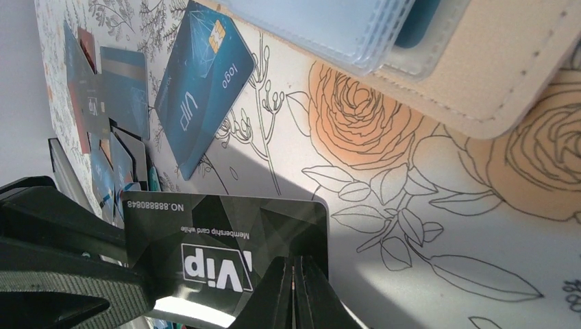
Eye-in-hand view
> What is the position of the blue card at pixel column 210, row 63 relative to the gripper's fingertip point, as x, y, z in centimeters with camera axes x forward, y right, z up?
2.9, -3.6, 7.8
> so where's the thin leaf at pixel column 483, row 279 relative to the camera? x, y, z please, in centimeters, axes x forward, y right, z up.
6.2, 4.1, -2.4
